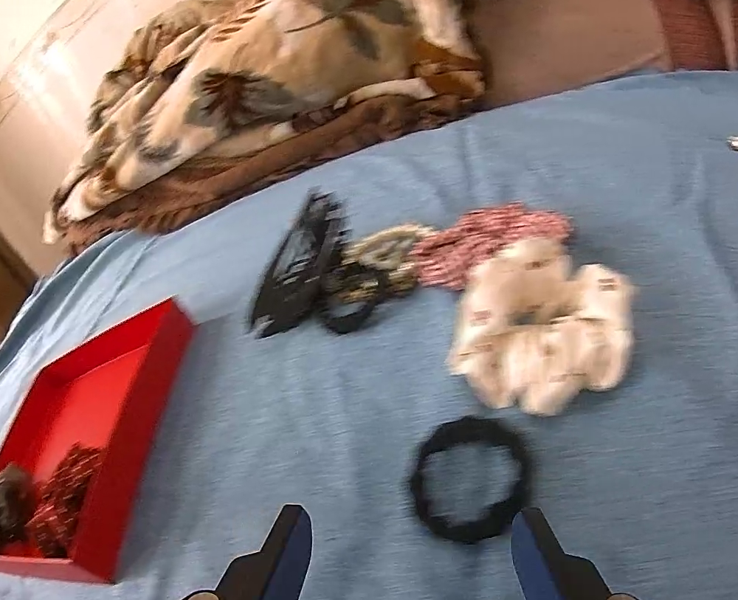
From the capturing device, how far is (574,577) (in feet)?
0.230

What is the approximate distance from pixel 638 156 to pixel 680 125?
0.085 metres

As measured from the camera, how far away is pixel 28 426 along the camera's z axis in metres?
0.377

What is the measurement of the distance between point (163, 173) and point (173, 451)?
473mm

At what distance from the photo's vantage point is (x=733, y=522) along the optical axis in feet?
0.352

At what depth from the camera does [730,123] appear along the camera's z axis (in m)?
0.302

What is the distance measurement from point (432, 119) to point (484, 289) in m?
0.401

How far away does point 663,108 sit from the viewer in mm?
360

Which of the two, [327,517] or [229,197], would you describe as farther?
[229,197]

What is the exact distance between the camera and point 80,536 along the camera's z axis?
0.640ft

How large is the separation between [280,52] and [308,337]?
0.380 meters

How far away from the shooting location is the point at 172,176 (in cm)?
62.0

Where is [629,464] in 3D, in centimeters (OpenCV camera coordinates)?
(10.1, 6.0, 14.6)

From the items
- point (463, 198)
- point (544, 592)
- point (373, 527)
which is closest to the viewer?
point (544, 592)

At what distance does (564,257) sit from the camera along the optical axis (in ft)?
0.677

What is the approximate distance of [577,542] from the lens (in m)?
0.133

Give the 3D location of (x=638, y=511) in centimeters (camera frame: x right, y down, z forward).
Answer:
(9.8, 7.3, 13.0)

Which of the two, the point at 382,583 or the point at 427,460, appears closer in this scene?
the point at 382,583

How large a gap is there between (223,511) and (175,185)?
21.50 inches

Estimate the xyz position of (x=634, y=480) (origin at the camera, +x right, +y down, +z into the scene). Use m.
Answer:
(0.101, 0.065, 0.140)

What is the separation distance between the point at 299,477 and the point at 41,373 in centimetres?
40.3

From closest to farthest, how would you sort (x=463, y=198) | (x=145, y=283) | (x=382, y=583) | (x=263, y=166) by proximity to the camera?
(x=382, y=583)
(x=463, y=198)
(x=145, y=283)
(x=263, y=166)

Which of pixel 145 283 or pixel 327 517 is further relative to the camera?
pixel 145 283
